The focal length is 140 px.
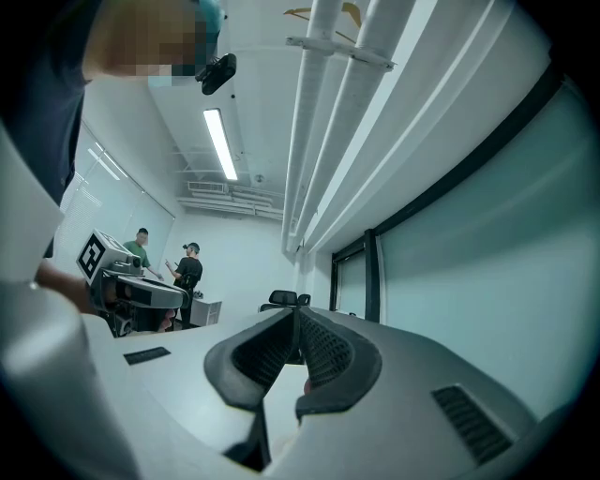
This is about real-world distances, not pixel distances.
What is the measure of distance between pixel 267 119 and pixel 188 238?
3.063 meters

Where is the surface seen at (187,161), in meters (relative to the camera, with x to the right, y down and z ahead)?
(-2.487, -1.686, 2.451)

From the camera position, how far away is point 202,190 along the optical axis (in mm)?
2620

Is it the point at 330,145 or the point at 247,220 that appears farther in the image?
the point at 247,220

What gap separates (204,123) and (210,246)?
2500 millimetres

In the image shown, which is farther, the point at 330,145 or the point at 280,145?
the point at 280,145

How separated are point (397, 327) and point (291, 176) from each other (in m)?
1.369

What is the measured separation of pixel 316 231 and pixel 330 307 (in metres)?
1.117

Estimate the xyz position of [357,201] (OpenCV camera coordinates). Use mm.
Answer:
(454, -281, 1038)

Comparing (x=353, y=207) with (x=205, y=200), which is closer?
(x=353, y=207)

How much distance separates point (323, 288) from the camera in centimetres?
196.5

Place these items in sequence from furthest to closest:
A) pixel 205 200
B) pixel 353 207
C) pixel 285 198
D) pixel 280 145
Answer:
1. pixel 205 200
2. pixel 280 145
3. pixel 285 198
4. pixel 353 207

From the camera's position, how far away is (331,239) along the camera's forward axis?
1600mm

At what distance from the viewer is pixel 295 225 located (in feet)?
10.478

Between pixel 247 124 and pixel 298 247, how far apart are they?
7.550 ft

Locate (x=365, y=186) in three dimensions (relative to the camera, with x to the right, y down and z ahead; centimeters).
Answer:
(48.0, -37.3, 94.4)

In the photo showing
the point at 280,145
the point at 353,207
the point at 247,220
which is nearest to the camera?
the point at 353,207

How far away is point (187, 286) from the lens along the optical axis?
1.716 metres

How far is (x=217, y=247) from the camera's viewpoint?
298.6 centimetres

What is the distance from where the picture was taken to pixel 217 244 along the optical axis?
3012 millimetres

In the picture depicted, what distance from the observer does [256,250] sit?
3122mm

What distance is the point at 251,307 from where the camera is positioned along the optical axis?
2694mm

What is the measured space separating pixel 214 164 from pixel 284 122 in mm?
1832
